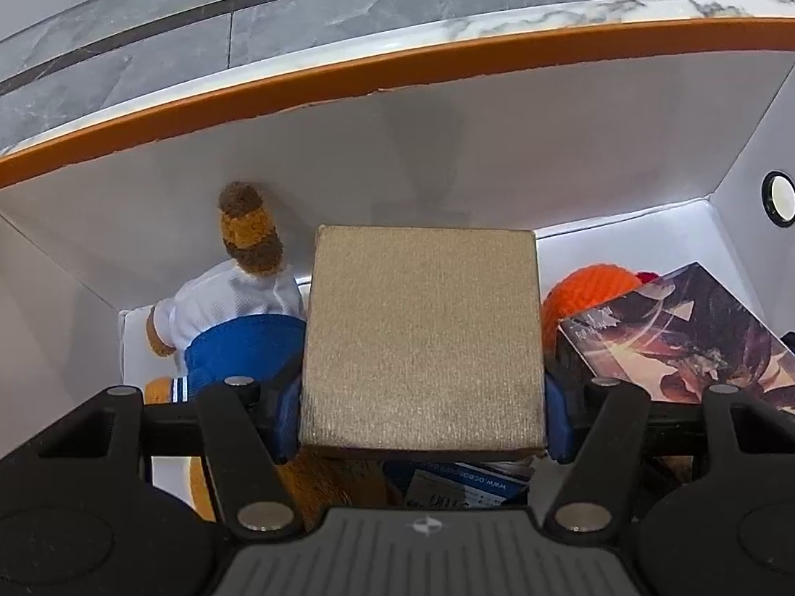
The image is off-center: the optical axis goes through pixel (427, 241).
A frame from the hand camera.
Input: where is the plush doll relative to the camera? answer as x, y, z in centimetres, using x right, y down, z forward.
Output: (-5.5, 2.0, 15.5)
